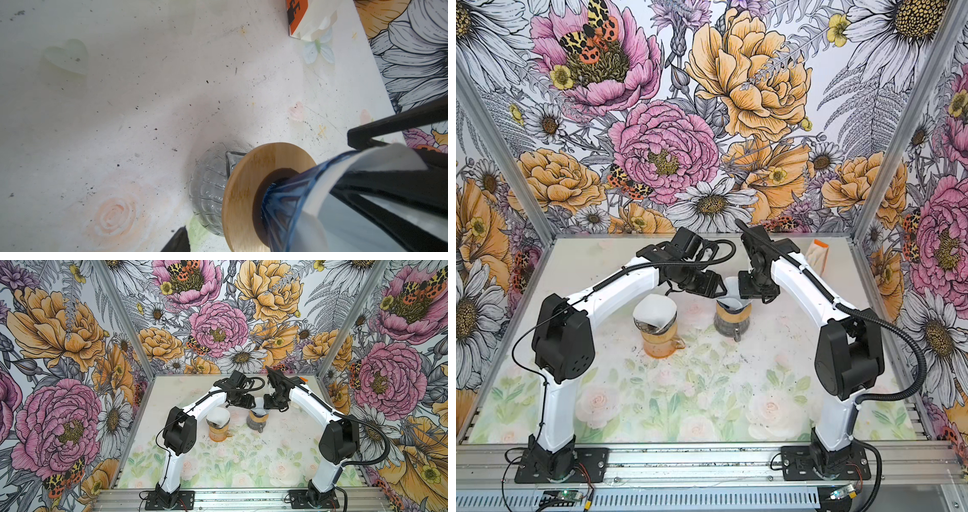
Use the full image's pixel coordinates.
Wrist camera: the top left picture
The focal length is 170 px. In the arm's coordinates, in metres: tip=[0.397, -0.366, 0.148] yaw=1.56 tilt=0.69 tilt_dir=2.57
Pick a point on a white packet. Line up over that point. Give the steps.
White packet: pixel (305, 15)
Spot straight below the gripper: (221, 222)
Error right in the image ≈ 0.154 m
Error up in the image ≈ 0.244 m
Image right, in the arm's axes = (cos(yaw), sin(yaw)) = (cos(1.56), sin(1.56)) = (0.011, 1.000)
Image up, in the arm's axes = (-sin(yaw), cos(yaw)) = (-1.000, 0.011)
Move = error right * image right + error up * image up = 0.154 * (0.011, 1.000) + 0.244 * (-1.000, 0.011) = (-0.242, 0.157) m
Goal = tip + move = (0.397, -0.366) + (-0.242, 0.157) = (0.155, -0.209) m
Length of the move = sqrt((-0.242)^2 + 0.157^2) = 0.288 m
Lined up before the move (within 0.02 m)? 0.288 >= 0.02, so no
